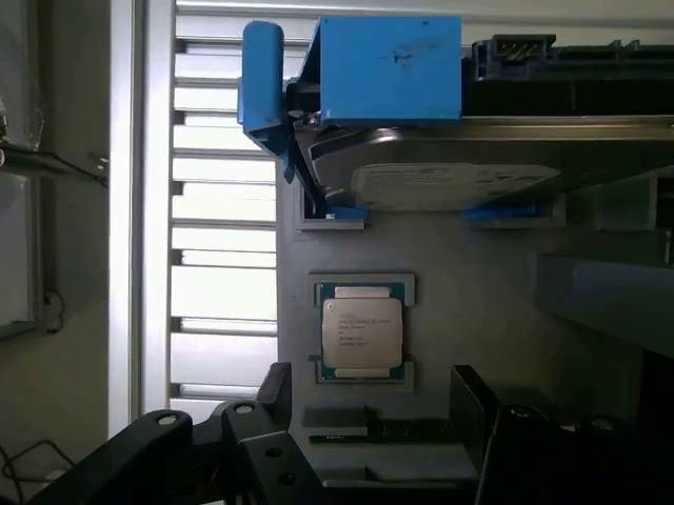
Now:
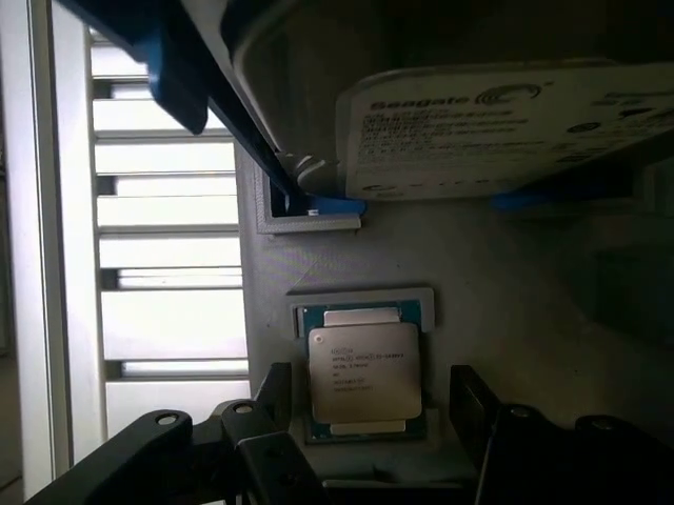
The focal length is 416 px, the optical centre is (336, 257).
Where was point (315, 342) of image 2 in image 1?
[327, 309]
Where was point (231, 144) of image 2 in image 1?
[273, 162]
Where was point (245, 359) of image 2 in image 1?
[275, 321]
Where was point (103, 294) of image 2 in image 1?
[173, 268]
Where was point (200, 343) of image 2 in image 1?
[242, 308]
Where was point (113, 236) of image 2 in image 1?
[182, 225]
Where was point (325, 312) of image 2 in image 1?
[336, 288]
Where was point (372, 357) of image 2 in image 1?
[368, 321]
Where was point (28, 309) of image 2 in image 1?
[118, 276]
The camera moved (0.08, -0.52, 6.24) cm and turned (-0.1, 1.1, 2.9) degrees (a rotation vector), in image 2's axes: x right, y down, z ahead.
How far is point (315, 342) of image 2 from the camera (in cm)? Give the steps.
Same point in image 1: (327, 309)
Lens distortion: small
Without the rotation = (327, 309) rotated by (0.1, -1.1, -2.9) degrees = (322, 309)
Shift in y = 309 - 342 = -33 px
Pixels from centre = 309 - 257 = 52 px
Depth = (focal length · move down - pixels from centre · move ahead) / shift = (416 · (-0.52) - 52 · 6.24) / (-33) = (-216.32 - 324.48) / (-33) = -540.8 / (-33) = 16.4 cm
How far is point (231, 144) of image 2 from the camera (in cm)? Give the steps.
Same point in image 1: (273, 162)
Lens distortion: small
Without the rotation = (273, 162) rotated by (0.1, -1.1, -2.9) degrees = (260, 164)
Shift in x = 260 - 231 = 29 px
Pixels from centre = 260 - 336 = -76 px
Depth = (focal length · move right - pixels from centre · move ahead) / shift = (416 · 0.08 - (-76) · 6.24) / 29 = (33.28 - (-474.24)) / 29 = 507.52 / 29 = 17.5 cm
